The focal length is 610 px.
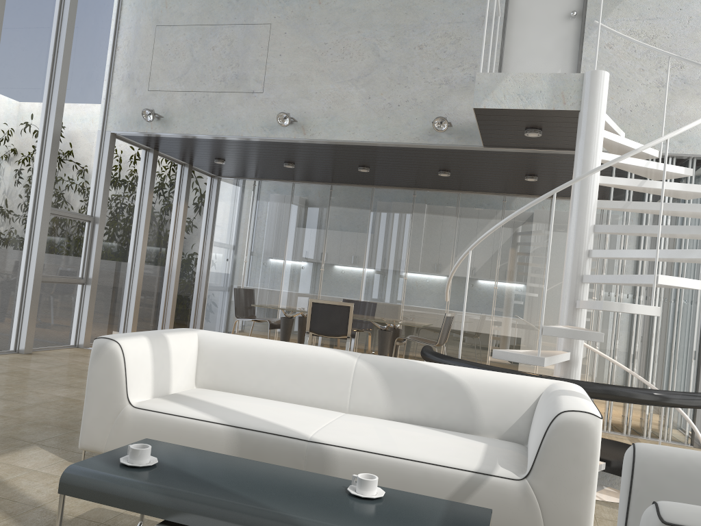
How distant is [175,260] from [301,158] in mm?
2765

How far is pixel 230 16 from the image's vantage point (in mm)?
7172

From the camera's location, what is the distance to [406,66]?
21.4ft

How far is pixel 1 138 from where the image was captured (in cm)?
615

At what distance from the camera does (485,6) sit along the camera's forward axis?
6338mm

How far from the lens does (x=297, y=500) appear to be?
2016mm

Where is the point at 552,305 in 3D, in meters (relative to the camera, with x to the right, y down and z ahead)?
(2.86, 0.61, 8.59)

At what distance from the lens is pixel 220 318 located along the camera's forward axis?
32.8 feet

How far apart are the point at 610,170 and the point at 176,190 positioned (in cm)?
607

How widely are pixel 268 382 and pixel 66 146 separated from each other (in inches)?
188

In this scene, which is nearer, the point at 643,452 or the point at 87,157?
the point at 643,452

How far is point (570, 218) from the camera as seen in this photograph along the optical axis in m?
4.77

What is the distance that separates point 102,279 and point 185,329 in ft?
14.4

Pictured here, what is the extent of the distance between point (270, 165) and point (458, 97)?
3.23m

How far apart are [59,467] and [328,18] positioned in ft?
17.8

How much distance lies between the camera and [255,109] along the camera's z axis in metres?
7.00

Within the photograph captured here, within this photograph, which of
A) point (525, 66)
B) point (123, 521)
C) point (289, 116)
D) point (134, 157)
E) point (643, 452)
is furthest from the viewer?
point (134, 157)

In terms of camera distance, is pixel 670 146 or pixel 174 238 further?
pixel 174 238

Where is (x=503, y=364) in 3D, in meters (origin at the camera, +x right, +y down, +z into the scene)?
(2.19, 1.45, 8.69)

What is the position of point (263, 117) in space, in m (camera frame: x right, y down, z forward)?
(-1.00, -1.67, 6.96)

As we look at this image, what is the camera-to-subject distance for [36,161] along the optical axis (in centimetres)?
661

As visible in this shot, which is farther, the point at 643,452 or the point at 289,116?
the point at 289,116

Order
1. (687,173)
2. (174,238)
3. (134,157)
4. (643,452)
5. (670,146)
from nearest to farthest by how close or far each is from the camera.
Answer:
1. (643,452)
2. (687,173)
3. (670,146)
4. (134,157)
5. (174,238)
